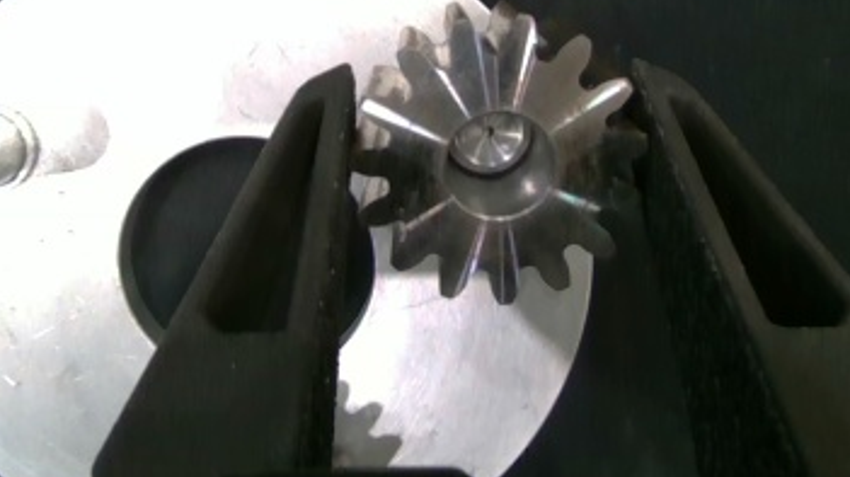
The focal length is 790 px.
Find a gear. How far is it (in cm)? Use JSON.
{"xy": [483, 117], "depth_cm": 10.9}
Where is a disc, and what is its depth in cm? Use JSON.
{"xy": [148, 52], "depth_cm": 15.1}
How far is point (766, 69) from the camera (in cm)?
16.0
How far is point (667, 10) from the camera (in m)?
0.159
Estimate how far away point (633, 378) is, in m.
0.167
